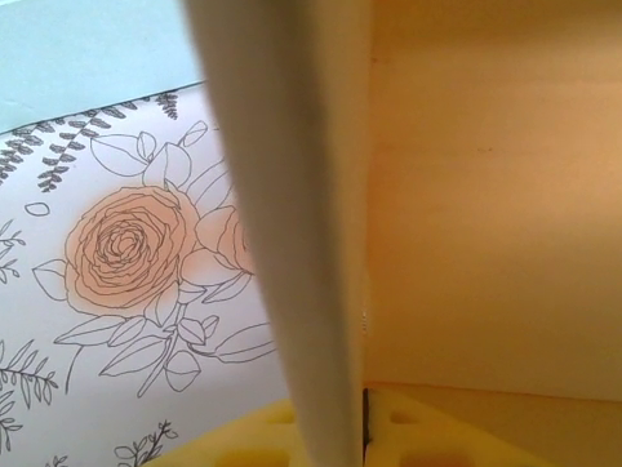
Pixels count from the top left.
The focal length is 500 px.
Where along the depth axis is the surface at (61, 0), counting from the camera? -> Close to 5.4 inches.
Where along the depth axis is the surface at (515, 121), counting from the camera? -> Close to 2.6 inches.
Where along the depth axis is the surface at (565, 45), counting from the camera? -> Close to 2.3 inches.
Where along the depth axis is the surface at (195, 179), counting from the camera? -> Close to 5.9 inches.
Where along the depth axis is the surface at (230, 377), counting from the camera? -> Close to 4.8 inches.
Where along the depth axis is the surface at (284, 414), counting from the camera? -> Close to 3.2 inches.
